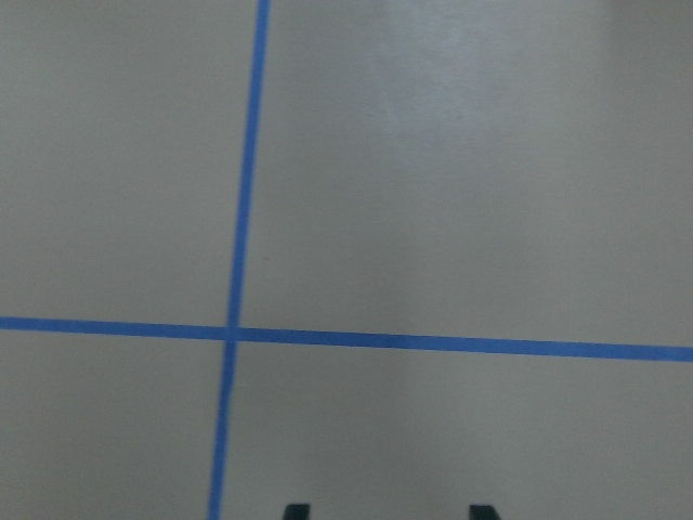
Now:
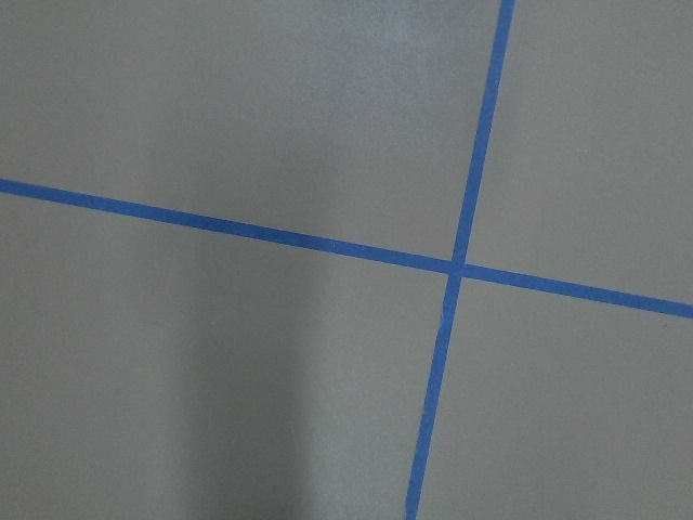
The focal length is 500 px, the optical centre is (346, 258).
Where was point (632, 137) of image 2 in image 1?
out of view
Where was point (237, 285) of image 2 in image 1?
[575, 409]
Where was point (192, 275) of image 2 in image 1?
[523, 405]
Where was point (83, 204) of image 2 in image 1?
[397, 345]
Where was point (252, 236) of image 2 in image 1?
[582, 355]
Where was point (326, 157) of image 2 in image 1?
[647, 259]
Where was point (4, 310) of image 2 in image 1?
[331, 466]
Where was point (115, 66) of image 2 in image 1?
[407, 201]
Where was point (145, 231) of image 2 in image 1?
[466, 364]
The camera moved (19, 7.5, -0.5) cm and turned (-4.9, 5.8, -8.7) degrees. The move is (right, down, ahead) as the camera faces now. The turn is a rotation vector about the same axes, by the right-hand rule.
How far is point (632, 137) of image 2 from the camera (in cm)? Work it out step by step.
Same point in image 1: out of view, so can't triangulate
Depth ≈ 37.4 cm
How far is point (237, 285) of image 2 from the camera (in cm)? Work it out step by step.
Same point in image 1: (575, 409)
Lens distortion: small
With the camera's turn undone = (575, 409) rotated by (4.9, -5.8, 8.7) degrees = (491, 386)
Disparity in x = 491 − 237 = 254 px
Pixels from centre = 491 − 346 = 145 px
Depth = (focal length × move right − pixels from centre × move ahead) / disparity = (500 × 19 − 145 × (-0.5)) / 254 = (9500 − (-72.5)) / 254 = 9572.5 / 254 = 37.7 cm
